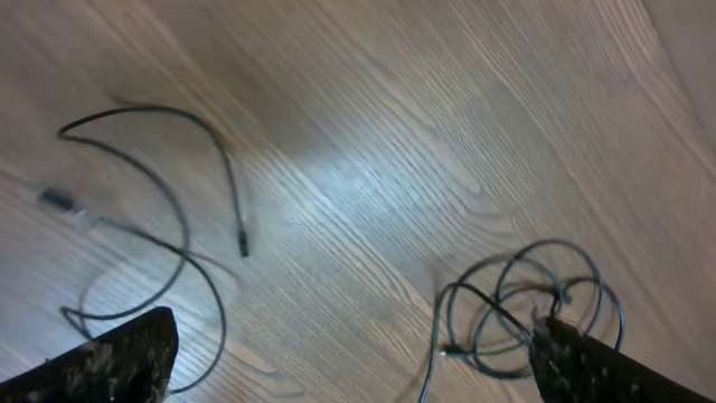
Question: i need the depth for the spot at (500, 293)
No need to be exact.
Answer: about 16 inches

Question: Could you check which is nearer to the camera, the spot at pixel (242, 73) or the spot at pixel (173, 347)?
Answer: the spot at pixel (173, 347)

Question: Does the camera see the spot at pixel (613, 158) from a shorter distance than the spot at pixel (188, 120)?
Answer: no

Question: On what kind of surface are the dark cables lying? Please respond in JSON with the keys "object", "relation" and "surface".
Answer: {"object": "dark cables", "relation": "on", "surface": "wood-grained surface"}

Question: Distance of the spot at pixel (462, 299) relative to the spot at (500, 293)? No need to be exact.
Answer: about 2 inches

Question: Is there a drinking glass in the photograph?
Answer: No, there is no drinking glass in the photograph.

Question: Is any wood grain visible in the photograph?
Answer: Yes, wood grain is visible in the photograph.

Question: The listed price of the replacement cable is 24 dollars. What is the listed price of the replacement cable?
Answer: The listed price of the replacement cable is 24 dollars.

